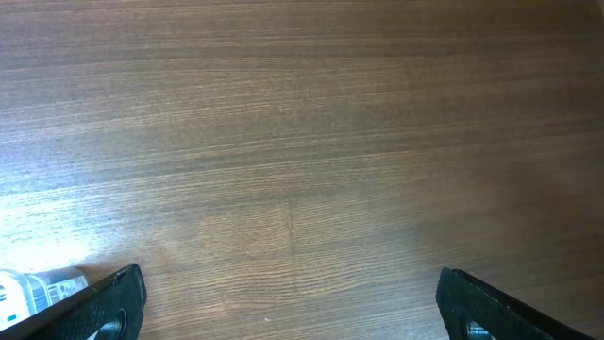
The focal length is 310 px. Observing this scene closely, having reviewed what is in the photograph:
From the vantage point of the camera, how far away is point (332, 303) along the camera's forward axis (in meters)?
0.319

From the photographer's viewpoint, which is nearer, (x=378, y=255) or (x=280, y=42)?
(x=378, y=255)

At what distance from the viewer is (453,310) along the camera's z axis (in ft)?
0.284

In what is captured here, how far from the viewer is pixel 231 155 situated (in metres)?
0.334

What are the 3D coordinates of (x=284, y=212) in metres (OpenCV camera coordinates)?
(-0.016, 0.047, 0.330)

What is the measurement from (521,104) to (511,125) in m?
0.035

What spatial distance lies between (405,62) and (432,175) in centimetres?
14.4

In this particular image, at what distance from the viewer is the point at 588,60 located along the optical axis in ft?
1.371

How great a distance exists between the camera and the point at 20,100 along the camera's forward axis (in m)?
0.316

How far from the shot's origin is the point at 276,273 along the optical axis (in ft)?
1.041

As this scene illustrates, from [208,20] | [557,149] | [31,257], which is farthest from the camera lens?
[557,149]

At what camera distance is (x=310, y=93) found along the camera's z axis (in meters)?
0.358

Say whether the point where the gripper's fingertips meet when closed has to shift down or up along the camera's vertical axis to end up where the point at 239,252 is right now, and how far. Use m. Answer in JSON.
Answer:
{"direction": "down", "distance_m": 0.052}

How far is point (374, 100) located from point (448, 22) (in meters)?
0.159

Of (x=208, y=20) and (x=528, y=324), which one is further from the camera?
(x=208, y=20)

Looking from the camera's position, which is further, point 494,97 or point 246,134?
point 494,97

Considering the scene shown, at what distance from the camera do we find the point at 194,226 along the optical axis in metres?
0.316

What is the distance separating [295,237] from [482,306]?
0.854 feet

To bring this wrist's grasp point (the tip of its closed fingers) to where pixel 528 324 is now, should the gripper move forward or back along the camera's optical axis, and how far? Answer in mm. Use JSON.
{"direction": "back", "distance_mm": 34}

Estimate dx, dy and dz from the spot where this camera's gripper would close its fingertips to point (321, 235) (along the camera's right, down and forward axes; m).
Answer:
(0.024, 0.037, 0.236)

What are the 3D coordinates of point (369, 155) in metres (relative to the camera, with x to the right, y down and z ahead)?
(0.081, -0.016, 0.354)

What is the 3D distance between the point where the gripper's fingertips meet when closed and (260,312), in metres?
0.244

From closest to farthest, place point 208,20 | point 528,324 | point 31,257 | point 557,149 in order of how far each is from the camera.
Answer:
point 528,324, point 31,257, point 208,20, point 557,149

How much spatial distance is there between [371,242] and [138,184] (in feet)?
0.837

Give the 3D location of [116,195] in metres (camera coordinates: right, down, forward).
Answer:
(-0.187, 0.028, 0.312)

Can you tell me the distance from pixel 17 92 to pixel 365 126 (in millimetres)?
376

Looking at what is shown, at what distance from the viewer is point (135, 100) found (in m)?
0.331
